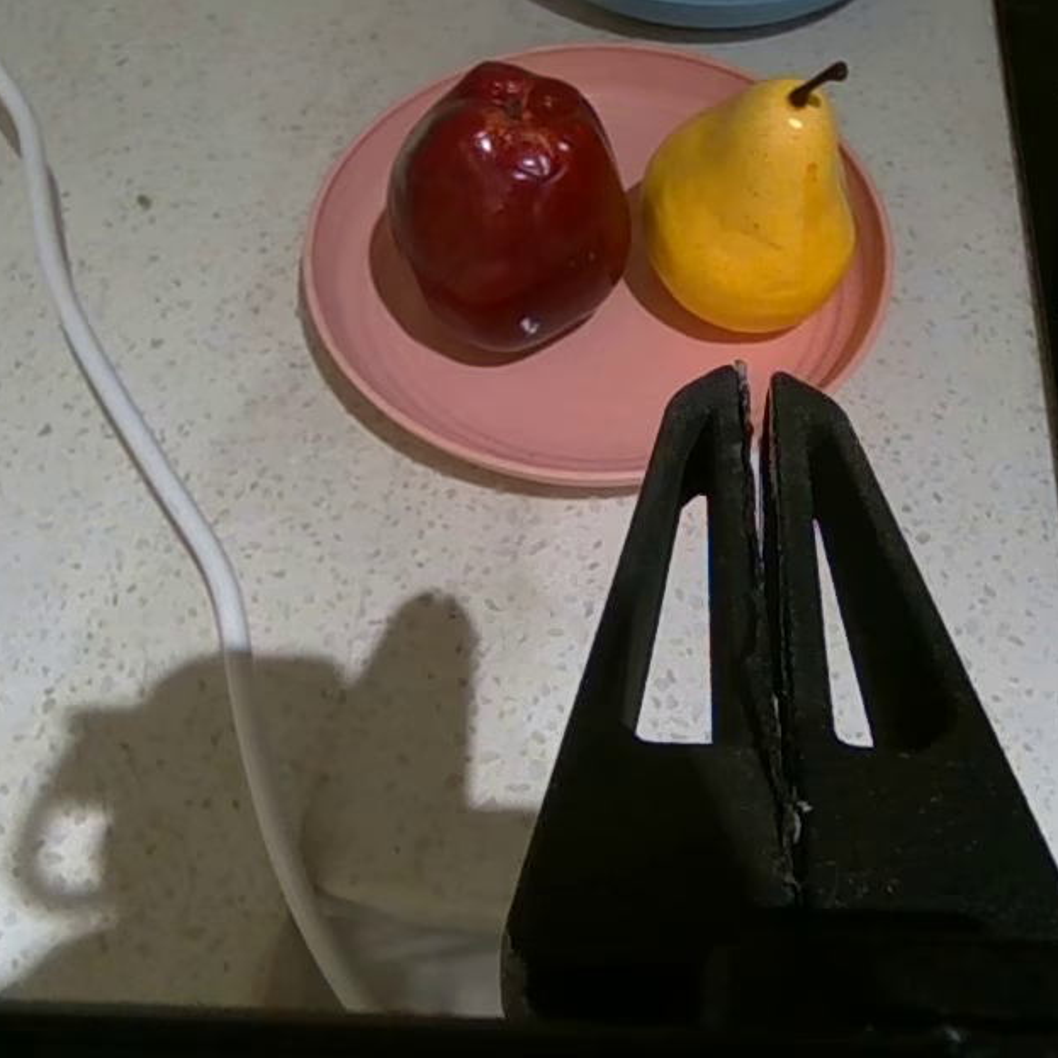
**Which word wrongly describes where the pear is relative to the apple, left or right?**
left

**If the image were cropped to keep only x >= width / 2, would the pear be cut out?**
no

